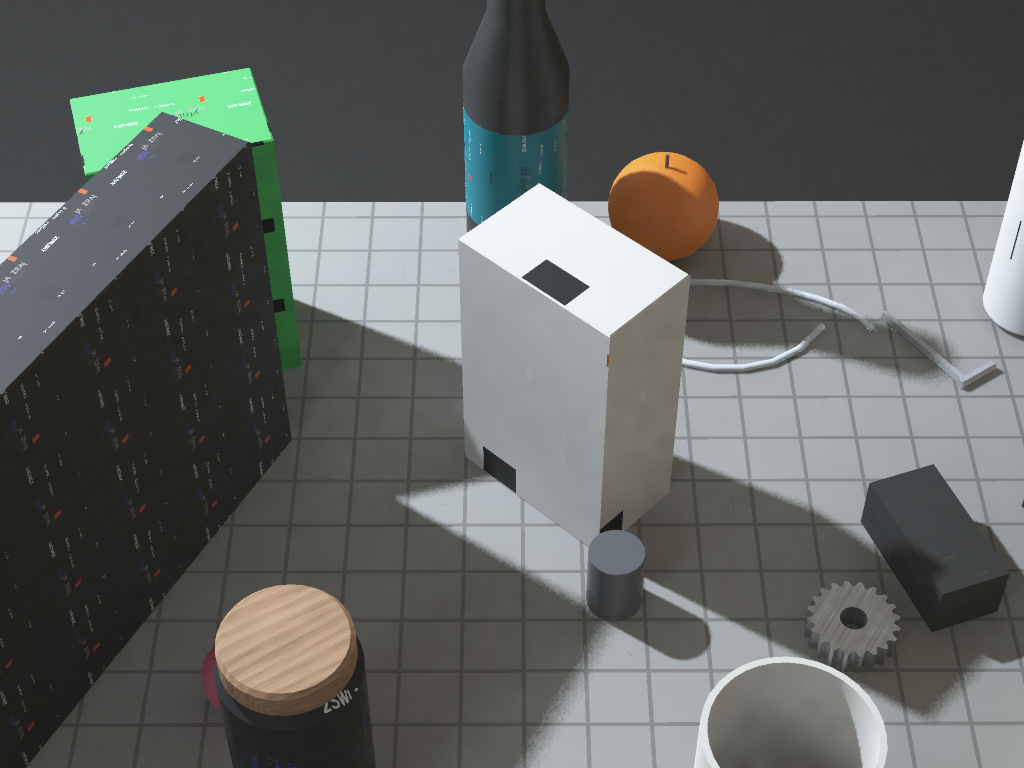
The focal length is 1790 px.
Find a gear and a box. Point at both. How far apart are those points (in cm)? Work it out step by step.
Gear: pixel (848, 640), depth ≈ 88.8 cm
Box: pixel (570, 362), depth ≈ 86.1 cm
Gap across the image ≈ 19.5 cm
Depth gap = 88.8 - 86.1 = 2.7 cm
Distance = √(gap across the image² + depth gap²) = √(19.5² + 2.7²) = 19.7 cm
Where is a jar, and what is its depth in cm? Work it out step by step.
Location: (293, 682)
Edges: (216, 688), (365, 672)
Apparent span = √((365 - 216)² + (688 - 672)²) = 150 px
Actual span ≈ 6.1 cm
Depth = focal length · actual span / apparent span = 1790 · 6.1 / 150 = 72.8 cm
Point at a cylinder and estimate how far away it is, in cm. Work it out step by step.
Location: (615, 575)
Edges: (612, 621), (618, 530)
Apparent span = √((618 - 612)² + (621 - 530)²) = 91 px
Actual span ≈ 4.7 cm
Depth = focal length · actual span / apparent span = 1790 · 4.7 / 91 = 92.5 cm
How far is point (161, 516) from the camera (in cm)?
89.0
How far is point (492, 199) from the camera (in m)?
1.039
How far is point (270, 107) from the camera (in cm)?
221.9
